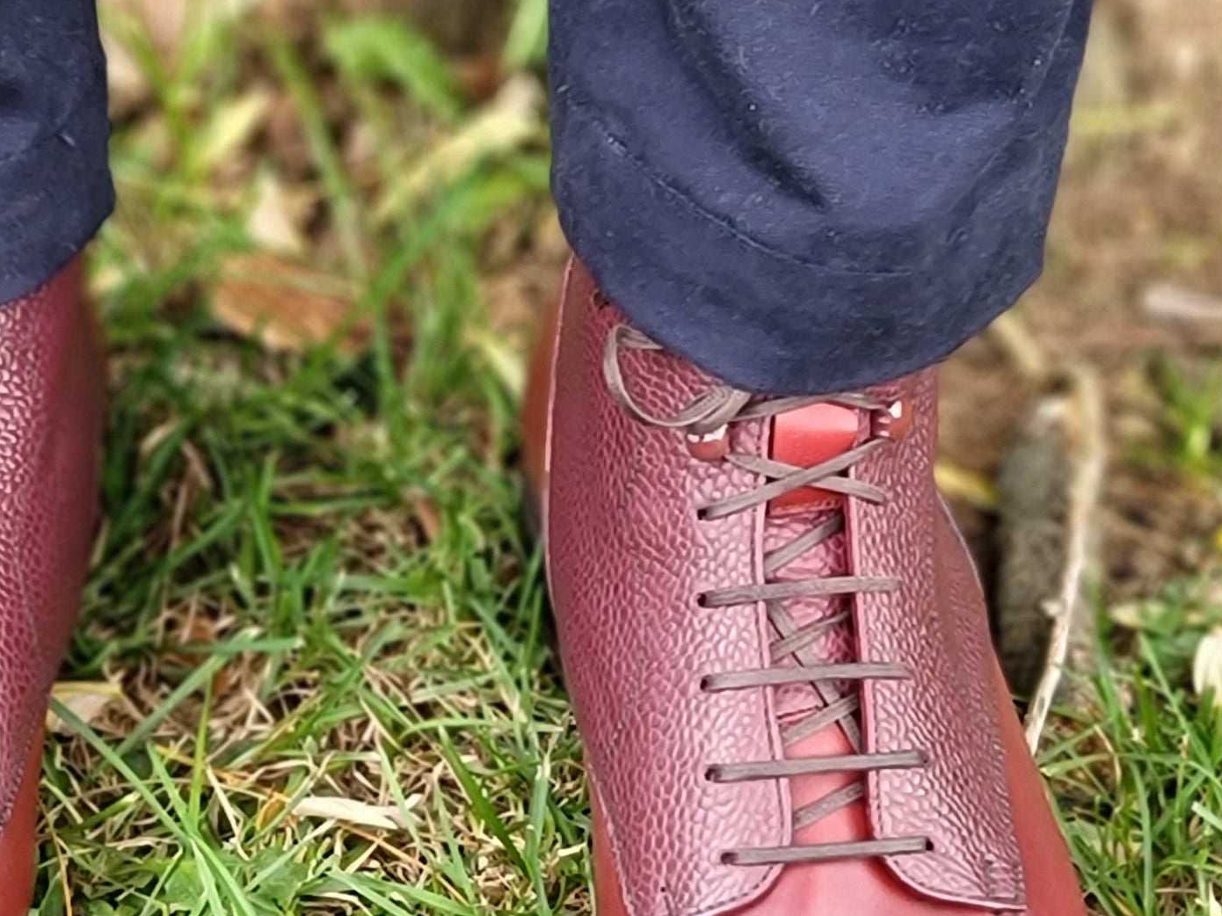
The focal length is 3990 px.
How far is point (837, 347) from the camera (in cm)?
82.5
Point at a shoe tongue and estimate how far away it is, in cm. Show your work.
Pixel: (817, 623)
Edges: (810, 405), (824, 834)
Apparent span = √((824 − 810)² + (834 − 405)²) = 429 px
Real span ≈ 9.3 cm
Depth = focal length × real span ÷ apparent span = 3990 × 9.3 ÷ 429 = 86.5 cm
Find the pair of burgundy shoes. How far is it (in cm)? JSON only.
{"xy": [722, 873], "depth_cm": 84.9}
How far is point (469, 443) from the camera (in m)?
1.017
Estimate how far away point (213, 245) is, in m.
1.063
